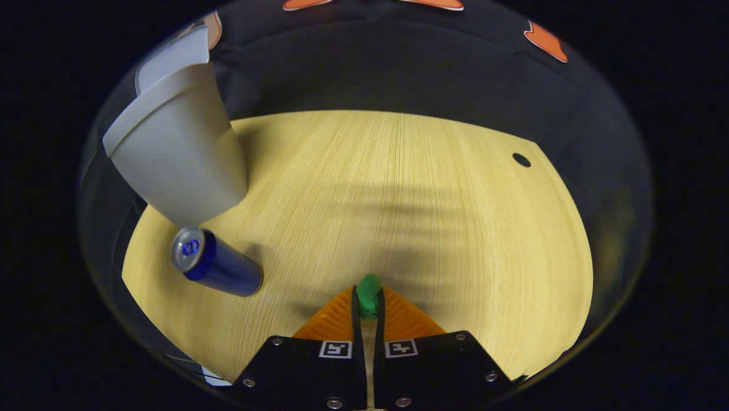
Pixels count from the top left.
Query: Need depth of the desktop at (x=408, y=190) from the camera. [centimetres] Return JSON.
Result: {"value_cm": 26}
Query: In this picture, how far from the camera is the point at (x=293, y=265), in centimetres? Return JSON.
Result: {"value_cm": 20}
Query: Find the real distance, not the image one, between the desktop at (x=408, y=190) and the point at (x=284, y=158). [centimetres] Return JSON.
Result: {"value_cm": 22}
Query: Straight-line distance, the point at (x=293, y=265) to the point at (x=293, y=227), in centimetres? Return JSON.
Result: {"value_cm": 5}
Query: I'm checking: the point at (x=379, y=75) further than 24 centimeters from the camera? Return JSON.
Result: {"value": true}
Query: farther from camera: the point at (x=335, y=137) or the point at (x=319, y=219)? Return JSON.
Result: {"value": "point at (x=335, y=137)"}
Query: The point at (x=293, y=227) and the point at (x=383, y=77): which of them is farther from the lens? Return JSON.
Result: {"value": "point at (x=383, y=77)"}
